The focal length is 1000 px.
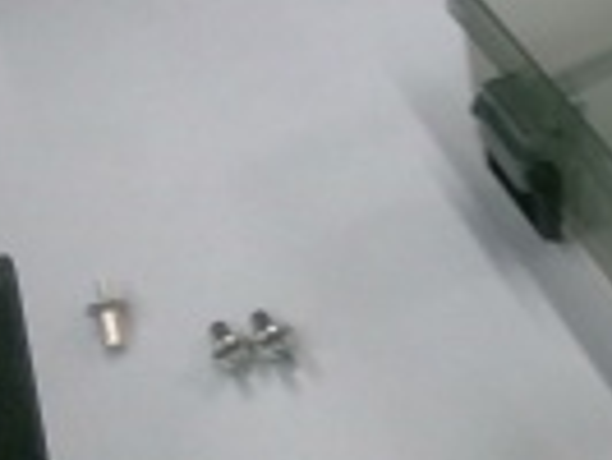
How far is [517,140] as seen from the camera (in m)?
0.199

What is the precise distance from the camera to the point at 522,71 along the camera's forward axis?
20.0 cm

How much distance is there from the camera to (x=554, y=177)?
0.199 meters

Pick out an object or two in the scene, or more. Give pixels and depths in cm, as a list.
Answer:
- single screw [103,319]: 23.0 cm

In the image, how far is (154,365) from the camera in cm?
22.5

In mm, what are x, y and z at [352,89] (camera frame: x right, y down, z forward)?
(13, -36, 265)

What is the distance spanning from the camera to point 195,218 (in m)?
0.249

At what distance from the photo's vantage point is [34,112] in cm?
28.4

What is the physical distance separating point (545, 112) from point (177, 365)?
0.314 feet

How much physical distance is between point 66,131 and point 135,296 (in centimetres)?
6.1

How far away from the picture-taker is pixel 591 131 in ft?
0.599

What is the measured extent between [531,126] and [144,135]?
11.2cm

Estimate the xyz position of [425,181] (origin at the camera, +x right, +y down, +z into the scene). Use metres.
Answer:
(0.029, -0.011, 0.240)

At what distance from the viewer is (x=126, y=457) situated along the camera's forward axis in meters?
0.212

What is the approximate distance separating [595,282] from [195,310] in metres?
0.090
